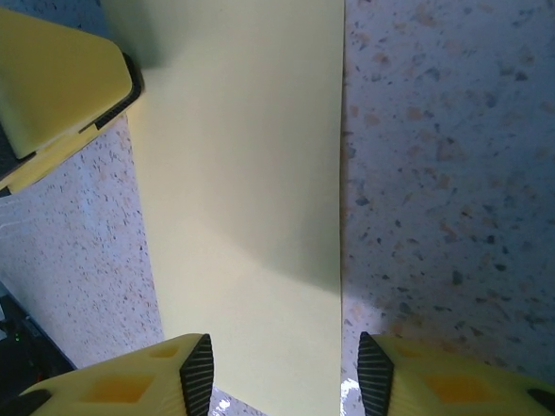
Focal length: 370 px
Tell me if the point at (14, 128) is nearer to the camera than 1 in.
No.
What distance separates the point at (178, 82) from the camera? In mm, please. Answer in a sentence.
The point at (178, 82) sits 119 mm from the camera.
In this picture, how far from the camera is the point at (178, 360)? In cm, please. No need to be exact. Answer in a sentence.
The range from the camera to the point at (178, 360) is 7 cm.
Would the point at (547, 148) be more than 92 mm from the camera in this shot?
No.
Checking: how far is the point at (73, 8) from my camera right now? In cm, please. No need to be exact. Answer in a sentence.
From the lens, the point at (73, 8) is about 15 cm away.
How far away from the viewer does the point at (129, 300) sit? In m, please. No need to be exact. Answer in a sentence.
The range from the camera to the point at (129, 300) is 0.20 m.
